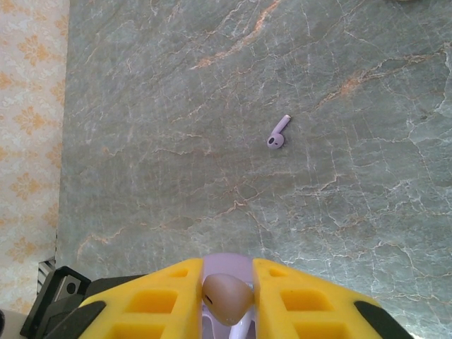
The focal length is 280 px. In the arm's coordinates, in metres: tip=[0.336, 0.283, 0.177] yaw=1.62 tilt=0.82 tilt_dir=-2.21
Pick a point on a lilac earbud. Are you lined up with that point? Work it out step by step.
Lilac earbud: pixel (226, 299)
Going straight down, the gripper lands at: (357, 216)
Error right in the image ≈ 0.000 m
Error up in the image ≈ -0.009 m
Image right, in the arm's axes = (cos(yaw), sin(yaw)) = (cos(1.62), sin(1.62)) = (-0.049, 0.999)
Image up, in the arm's axes = (-sin(yaw), cos(yaw)) = (-0.999, -0.049)
Move = error right × image right + error up × image up = 0.000 × (-0.049, 0.999) + (-0.009) × (-0.999, -0.049) = (0.009, 0.000) m
New position = tip + move = (0.336, 0.283) + (0.009, 0.000) = (0.345, 0.283) m
Distance to move = √(0.009² + 0.000²) = 0.009 m
Lined up (within 0.02 m)? 0.009 < 0.02, so yes
